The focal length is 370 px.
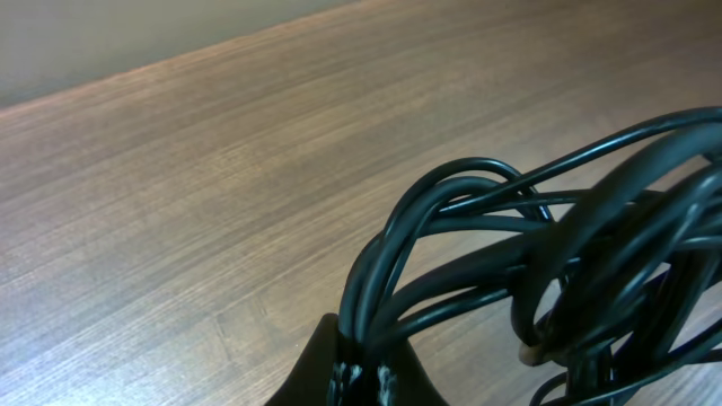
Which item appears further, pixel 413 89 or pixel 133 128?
pixel 413 89

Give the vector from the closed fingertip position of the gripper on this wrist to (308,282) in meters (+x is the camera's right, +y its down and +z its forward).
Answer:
(-0.045, 0.035, 0.225)

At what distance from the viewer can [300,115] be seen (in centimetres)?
39.1

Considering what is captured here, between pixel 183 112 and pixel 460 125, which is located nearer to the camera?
pixel 183 112

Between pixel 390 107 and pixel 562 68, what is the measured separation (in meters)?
0.242

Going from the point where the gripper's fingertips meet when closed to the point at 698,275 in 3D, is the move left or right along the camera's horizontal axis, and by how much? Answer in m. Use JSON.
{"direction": "right", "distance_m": 0.075}

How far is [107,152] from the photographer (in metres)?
0.349

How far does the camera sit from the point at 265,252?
0.327 metres

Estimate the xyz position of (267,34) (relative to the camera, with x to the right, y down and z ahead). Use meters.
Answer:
(-0.111, -0.202, 0.432)

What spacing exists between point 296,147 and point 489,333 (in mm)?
254

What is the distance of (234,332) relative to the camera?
0.298 m

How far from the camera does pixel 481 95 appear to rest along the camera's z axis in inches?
16.96

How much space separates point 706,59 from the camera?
0.505m

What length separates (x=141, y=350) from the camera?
0.285 meters

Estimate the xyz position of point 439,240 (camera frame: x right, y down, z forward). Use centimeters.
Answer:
(7.4, 3.5, 34.9)

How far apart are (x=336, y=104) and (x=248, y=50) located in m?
0.124

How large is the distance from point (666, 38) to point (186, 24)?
63.5 centimetres

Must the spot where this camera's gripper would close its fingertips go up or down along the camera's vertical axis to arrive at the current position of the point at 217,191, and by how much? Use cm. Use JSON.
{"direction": "up", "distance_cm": 4.6}

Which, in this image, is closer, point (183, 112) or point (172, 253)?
point (172, 253)

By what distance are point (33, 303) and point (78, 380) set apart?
75 millimetres

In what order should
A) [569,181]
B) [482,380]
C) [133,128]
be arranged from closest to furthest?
[482,380] < [133,128] < [569,181]

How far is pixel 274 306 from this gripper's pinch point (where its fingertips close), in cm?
23.2

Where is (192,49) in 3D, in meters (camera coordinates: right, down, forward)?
(-0.193, -0.177, 0.414)

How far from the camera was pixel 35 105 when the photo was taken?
0.361 metres

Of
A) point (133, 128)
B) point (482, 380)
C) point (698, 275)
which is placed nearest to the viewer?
point (698, 275)

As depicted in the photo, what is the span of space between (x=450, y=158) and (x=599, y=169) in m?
0.172

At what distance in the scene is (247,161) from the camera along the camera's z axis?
0.362 meters
